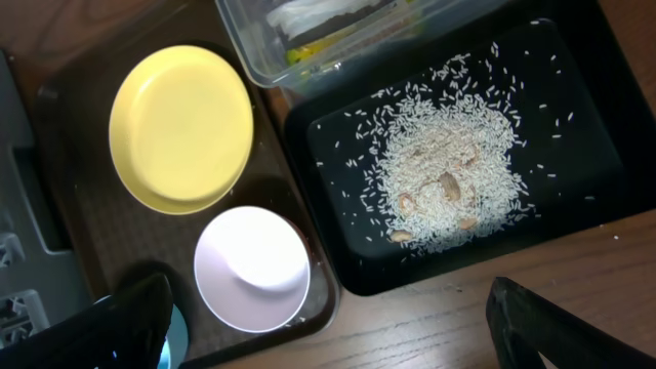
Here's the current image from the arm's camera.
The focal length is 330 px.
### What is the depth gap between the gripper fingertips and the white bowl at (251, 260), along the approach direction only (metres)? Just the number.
0.220

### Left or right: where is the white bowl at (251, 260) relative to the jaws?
left

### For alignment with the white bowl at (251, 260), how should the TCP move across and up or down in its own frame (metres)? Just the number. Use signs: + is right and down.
[-0.081, 0.154]

